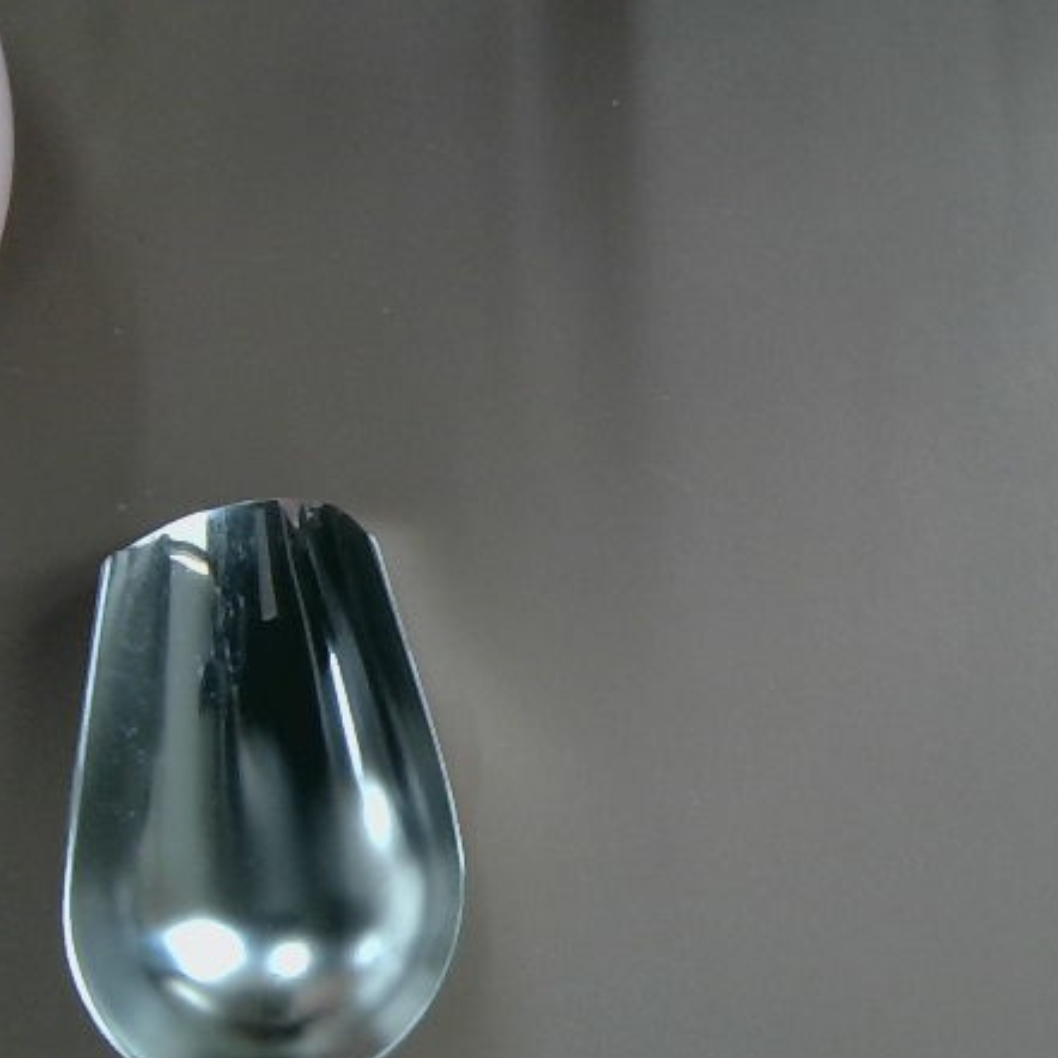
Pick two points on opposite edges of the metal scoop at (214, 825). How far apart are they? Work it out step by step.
Physical size ≈ 9.3 cm
Edges: (73, 825), (455, 825)
Size in pixels = 455 - 73 = 382 px
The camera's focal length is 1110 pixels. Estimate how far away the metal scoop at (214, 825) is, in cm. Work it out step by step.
Distance = focal length × physical size / size in pixels = 1110 × 9.3 / 382 = 27.0 cm
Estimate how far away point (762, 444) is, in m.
0.305
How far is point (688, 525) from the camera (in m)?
0.306
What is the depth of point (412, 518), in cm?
30.3
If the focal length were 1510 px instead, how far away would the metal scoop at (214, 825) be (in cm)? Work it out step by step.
Distance = focal length × physical size / size in pixels = 1510 × 9.3 / 382 = 36.8 cm
